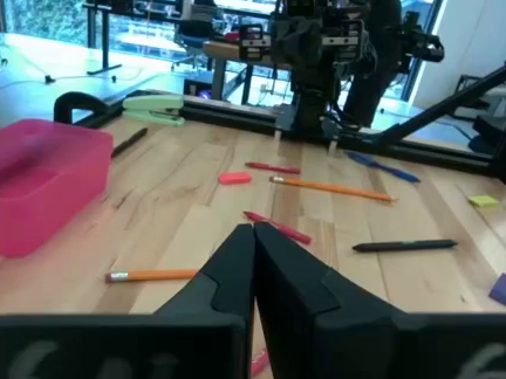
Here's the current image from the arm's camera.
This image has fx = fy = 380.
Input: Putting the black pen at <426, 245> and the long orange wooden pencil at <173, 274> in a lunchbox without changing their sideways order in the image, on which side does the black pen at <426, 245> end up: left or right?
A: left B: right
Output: B: right
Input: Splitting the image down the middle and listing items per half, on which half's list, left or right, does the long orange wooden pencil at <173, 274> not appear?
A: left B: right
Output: B: right
